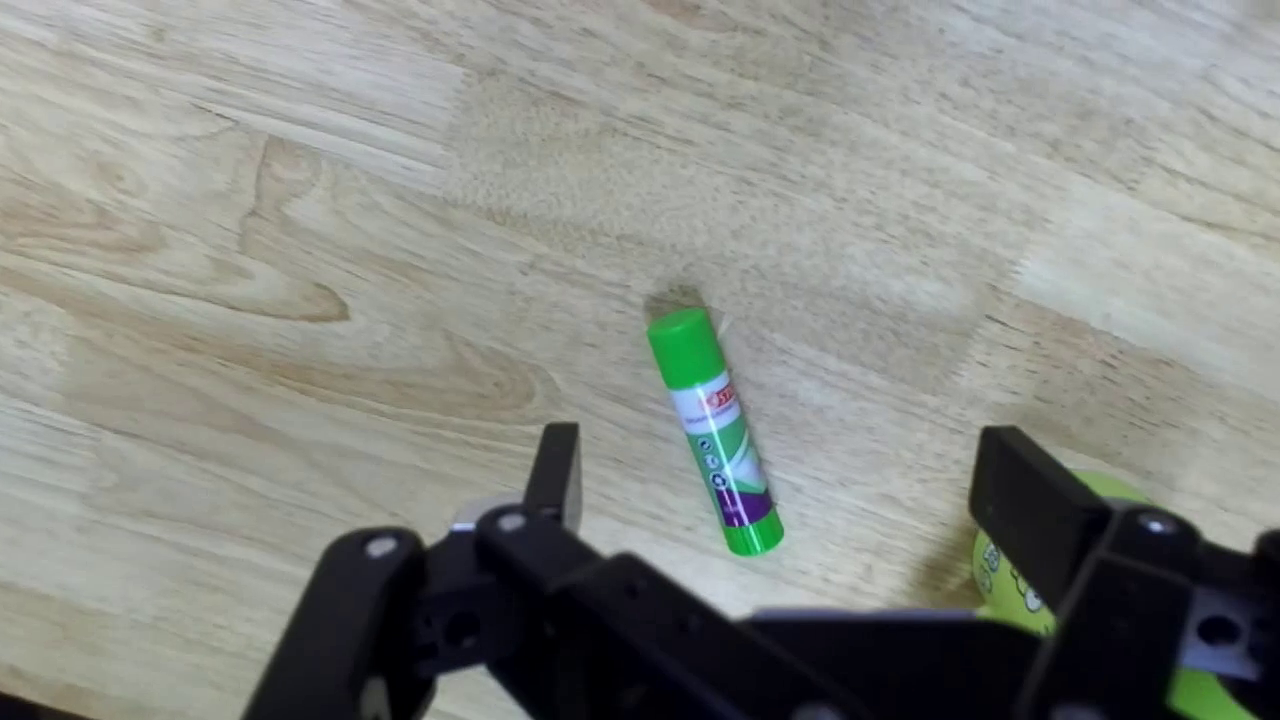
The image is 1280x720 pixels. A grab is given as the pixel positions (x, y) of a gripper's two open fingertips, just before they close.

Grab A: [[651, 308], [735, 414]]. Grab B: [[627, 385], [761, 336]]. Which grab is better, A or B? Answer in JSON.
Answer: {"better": "B", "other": "finger_hits_object"}

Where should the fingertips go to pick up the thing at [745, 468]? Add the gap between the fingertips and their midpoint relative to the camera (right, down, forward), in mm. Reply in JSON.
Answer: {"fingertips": [[666, 441], [768, 407]], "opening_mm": 46, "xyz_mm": [31, 26, 314]}

